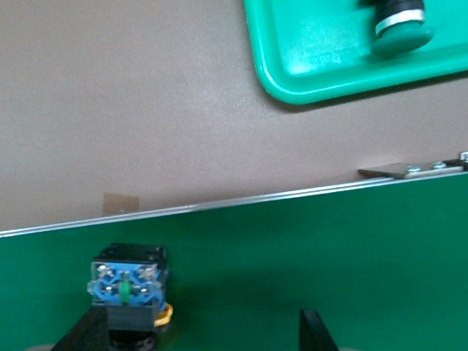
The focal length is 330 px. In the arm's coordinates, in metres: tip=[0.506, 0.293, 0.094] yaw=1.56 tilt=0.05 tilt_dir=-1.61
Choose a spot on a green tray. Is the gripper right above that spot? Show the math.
Green tray: pixel (311, 40)
Going straight down, the gripper lands at: (212, 292)
Error right in the image ≈ 0.070 m
Error up in the image ≈ 0.165 m
Image right, in the arm's axes = (cos(yaw), sin(yaw)) = (cos(1.56), sin(1.56)) = (0.011, 1.000)
Image up, in the arm's axes = (-sin(yaw), cos(yaw)) = (-1.000, 0.011)
Move = error right × image right + error up × image up = 0.070 × (0.011, 1.000) + 0.165 × (-1.000, 0.011) = (-0.164, 0.072) m
New position = tip + move = (0.506, 0.293) + (-0.164, 0.072) = (0.342, 0.365) m
Length of the move = √((-0.164)² + 0.072²) = 0.179 m
Lined up (within 0.02 m)? 0.179 ≥ 0.02, so no
